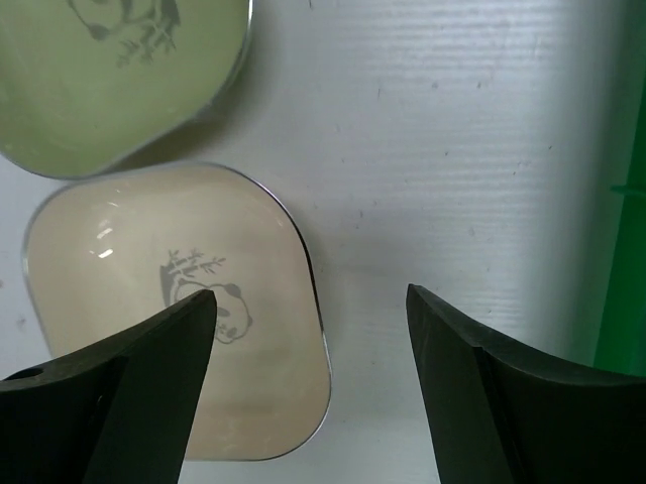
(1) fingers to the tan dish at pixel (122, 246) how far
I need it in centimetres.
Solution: 12.5
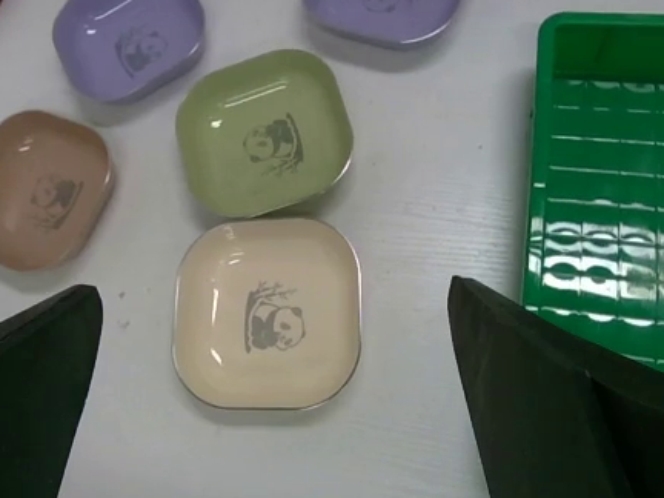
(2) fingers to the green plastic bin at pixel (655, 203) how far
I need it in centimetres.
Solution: 40.5
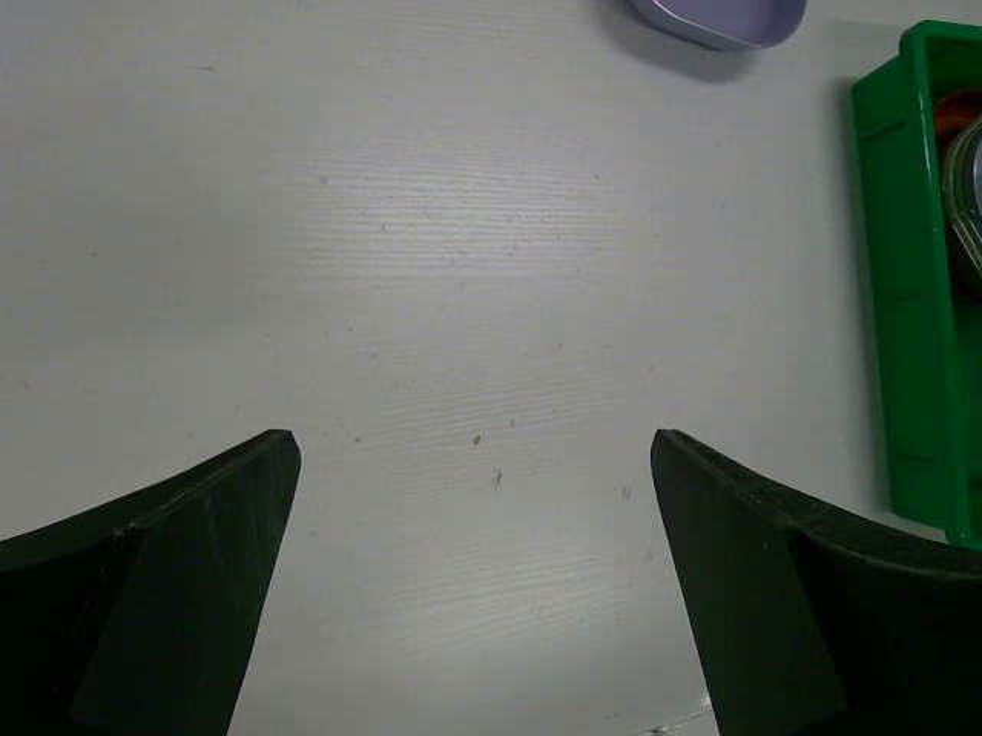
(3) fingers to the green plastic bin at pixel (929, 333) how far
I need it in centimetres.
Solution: 41.1
